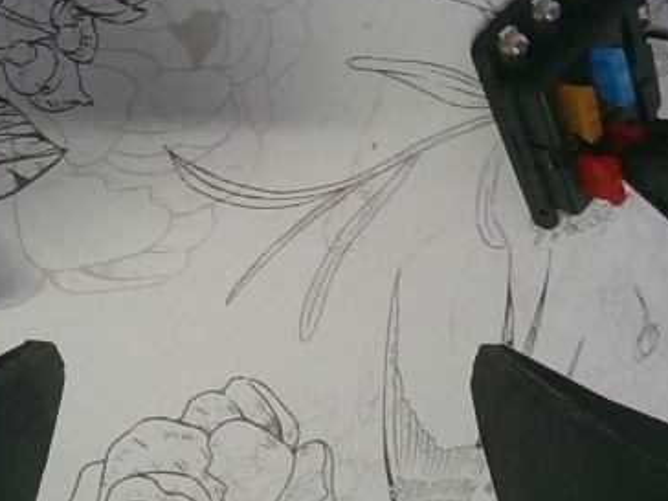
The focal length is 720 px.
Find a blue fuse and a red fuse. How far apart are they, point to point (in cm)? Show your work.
Blue fuse: at (610, 61), depth ~ 20.9 cm
Red fuse: at (602, 180), depth ~ 22.8 cm
Difference in the image plane ~ 3.3 cm
Depth difference = 22.8 - 20.9 = 1.9 cm
Total distance = sqrt(difference in the image plane**2 + depth difference**2) = sqrt(3.3**2 + 1.9**2) = 3.8 cm
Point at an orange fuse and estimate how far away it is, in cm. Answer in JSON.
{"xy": [577, 101], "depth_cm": 21.0}
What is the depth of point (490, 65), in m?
0.212
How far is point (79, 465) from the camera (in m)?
0.193
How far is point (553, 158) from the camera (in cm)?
22.7
